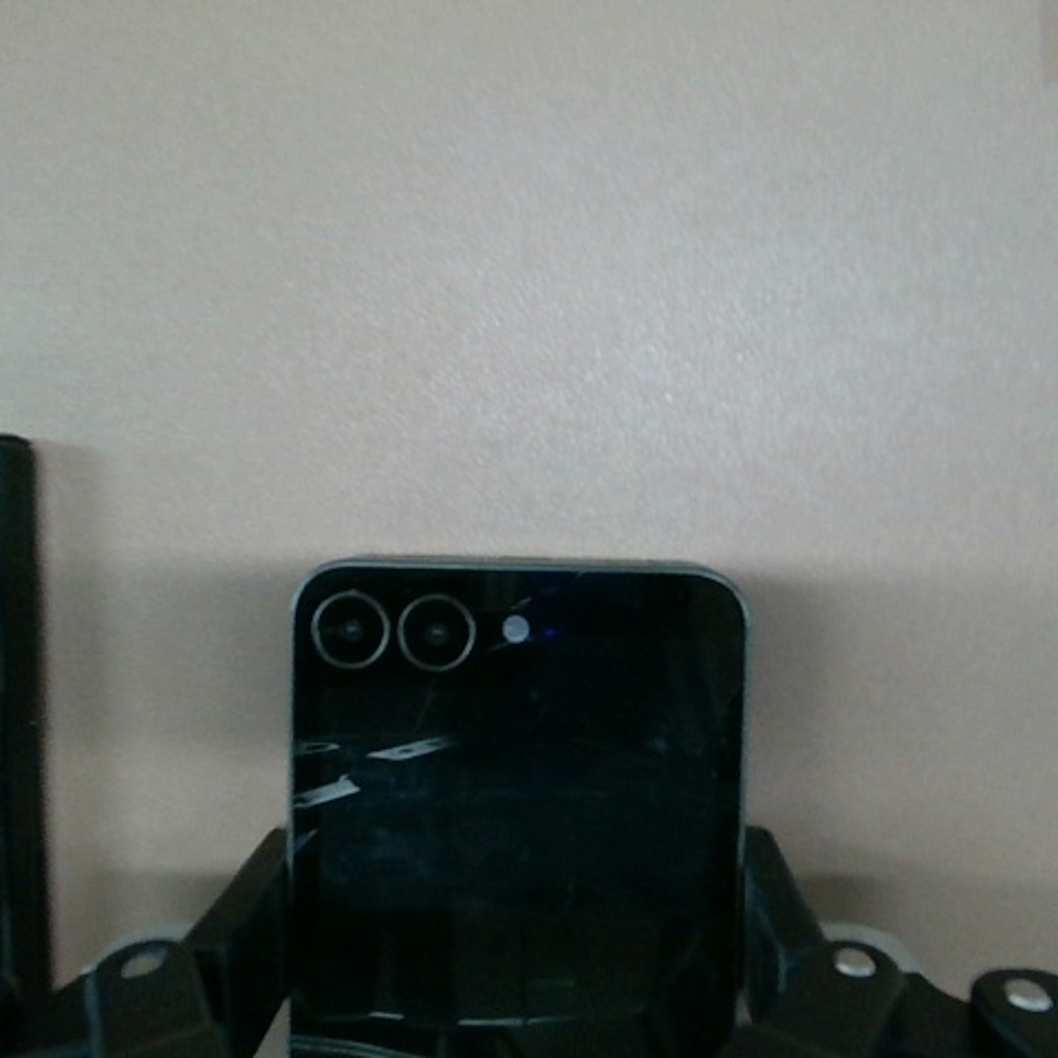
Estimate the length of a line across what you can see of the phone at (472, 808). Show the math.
True size ≈ 6.9 cm
Opposite edges: (292, 805), (742, 813)
Apparent size = √((742 − 292)² + (813 − 805)²) = 450 px
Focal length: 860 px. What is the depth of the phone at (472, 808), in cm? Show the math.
Distance = focal length × true size ÷ apparent size = 860 × 6.9 ÷ 450 = 13.2 cm
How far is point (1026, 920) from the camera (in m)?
0.14
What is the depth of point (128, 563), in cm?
14.8
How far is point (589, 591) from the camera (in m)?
0.13
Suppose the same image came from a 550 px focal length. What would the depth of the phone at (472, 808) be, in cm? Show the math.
Distance = focal length × true size ÷ apparent size = 550 × 6.9 ÷ 450 = 8.4 cm
